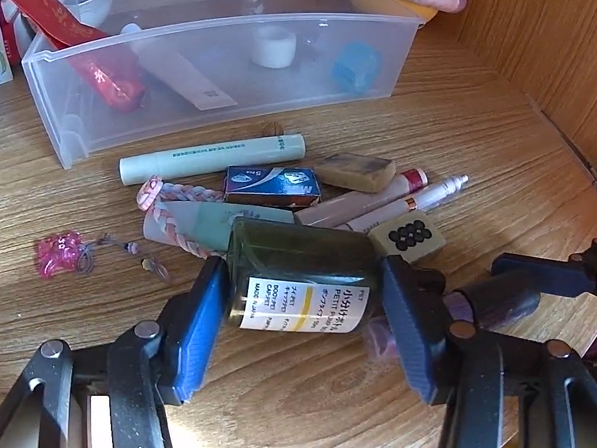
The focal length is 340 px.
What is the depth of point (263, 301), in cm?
10.2
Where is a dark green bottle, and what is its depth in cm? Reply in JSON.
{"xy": [298, 278], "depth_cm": 10.4}
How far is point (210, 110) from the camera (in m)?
0.20
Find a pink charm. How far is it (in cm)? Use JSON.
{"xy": [60, 250], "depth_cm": 13.2}
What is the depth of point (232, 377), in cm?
11.7
